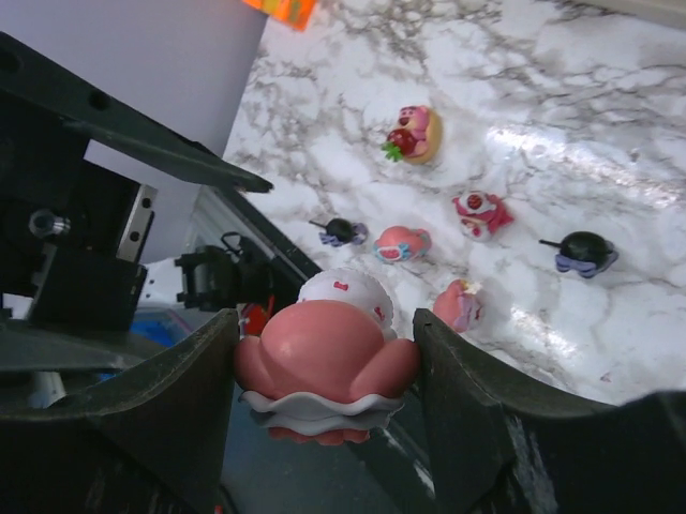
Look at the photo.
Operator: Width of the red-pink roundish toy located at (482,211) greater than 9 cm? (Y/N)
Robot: N
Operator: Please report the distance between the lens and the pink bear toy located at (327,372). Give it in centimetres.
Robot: 11.3 cm
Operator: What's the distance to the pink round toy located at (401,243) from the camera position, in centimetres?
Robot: 43.3 cm
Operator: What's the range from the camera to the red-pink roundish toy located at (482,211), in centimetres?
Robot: 37.4 cm
